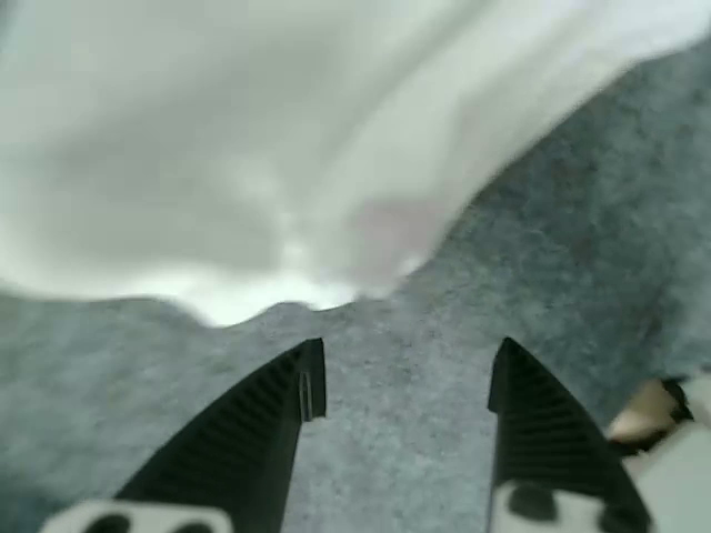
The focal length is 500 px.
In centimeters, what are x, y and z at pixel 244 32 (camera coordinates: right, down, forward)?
(-2.7, -5.9, 12.7)

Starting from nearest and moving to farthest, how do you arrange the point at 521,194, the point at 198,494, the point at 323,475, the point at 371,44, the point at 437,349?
the point at 198,494, the point at 371,44, the point at 521,194, the point at 437,349, the point at 323,475

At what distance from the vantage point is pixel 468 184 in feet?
0.513

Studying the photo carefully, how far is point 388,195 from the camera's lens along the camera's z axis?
0.502 feet

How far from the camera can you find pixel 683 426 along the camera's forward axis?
200mm

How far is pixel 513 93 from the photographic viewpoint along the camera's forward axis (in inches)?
5.71

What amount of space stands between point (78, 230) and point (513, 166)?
13.0 cm

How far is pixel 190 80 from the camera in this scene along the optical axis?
0.130 m

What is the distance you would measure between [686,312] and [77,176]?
21.8cm

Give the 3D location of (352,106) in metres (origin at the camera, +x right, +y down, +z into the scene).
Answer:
(0.000, -0.045, 0.140)

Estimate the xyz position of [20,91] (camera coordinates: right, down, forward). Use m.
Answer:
(-0.083, -0.044, 0.125)

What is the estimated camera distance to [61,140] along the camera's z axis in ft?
0.432

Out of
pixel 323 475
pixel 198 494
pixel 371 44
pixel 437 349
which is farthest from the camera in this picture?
pixel 323 475

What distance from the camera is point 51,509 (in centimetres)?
18.9

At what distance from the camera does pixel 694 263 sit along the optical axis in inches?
7.34

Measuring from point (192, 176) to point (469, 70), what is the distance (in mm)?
83

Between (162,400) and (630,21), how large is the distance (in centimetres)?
18.8

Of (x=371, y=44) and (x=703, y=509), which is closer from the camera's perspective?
(x=371, y=44)

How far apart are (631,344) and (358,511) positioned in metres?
0.134

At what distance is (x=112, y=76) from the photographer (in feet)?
0.417

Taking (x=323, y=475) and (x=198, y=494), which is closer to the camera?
(x=198, y=494)

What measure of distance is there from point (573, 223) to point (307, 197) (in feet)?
0.297

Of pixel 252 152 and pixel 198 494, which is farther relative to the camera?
pixel 252 152
